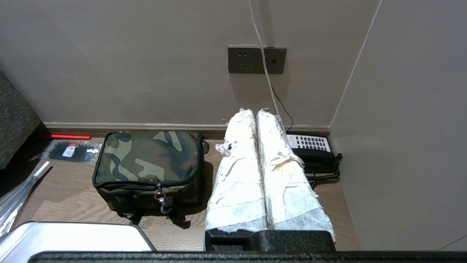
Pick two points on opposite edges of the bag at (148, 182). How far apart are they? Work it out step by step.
Physical size ~ 27.1 cm
Endpoints: (147, 132), (149, 214)
Size in the image = sqrt((149 - 147)**2 + (214 - 132)**2) = 82 px
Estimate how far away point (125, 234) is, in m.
0.489
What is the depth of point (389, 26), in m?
0.580
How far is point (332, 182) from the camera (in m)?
0.864
